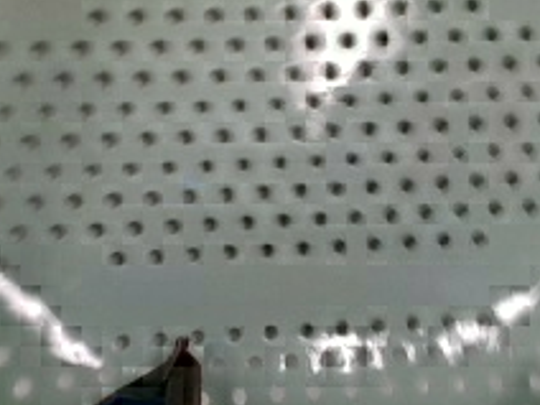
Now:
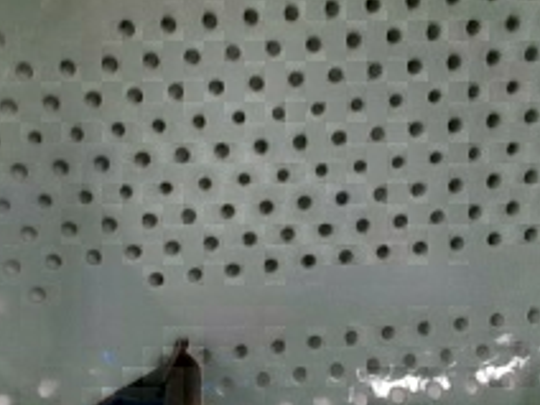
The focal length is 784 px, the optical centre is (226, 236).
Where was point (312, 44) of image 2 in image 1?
out of view
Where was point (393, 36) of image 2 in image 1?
out of view
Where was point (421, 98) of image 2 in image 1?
out of view
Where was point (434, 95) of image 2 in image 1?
out of view
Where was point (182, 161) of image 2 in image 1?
out of view
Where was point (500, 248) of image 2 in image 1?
out of view
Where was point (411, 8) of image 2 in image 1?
out of view
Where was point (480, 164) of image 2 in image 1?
out of view
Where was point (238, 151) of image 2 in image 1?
out of view
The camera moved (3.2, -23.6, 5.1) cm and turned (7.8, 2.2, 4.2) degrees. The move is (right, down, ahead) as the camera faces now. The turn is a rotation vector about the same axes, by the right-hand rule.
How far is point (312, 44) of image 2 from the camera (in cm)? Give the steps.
Same point in image 1: out of view, so can't triangulate
Depth: about 18.5 cm
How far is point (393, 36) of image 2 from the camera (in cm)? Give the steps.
Same point in image 1: out of view, so can't triangulate
Depth: about 18.5 cm
